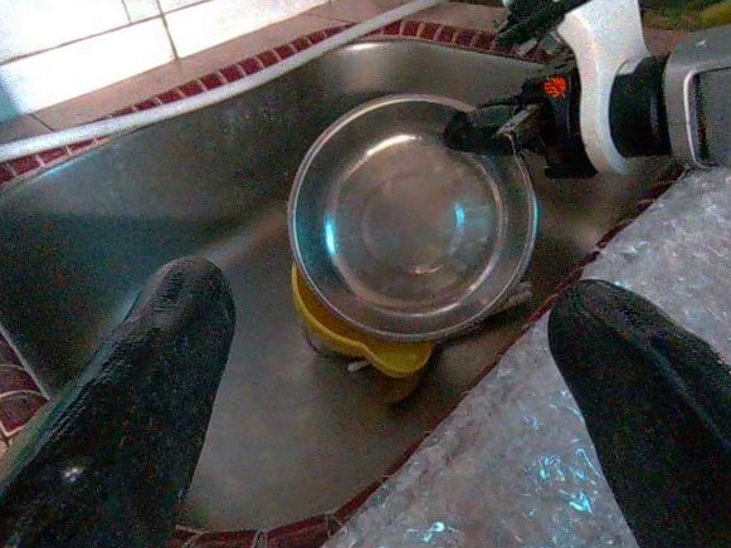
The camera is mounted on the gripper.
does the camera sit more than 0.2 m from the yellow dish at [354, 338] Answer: yep
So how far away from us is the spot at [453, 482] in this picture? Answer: 0.130 m
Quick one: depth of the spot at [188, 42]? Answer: 0.464 m
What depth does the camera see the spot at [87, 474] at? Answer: 0.056 m
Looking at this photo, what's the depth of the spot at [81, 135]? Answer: 0.350 m
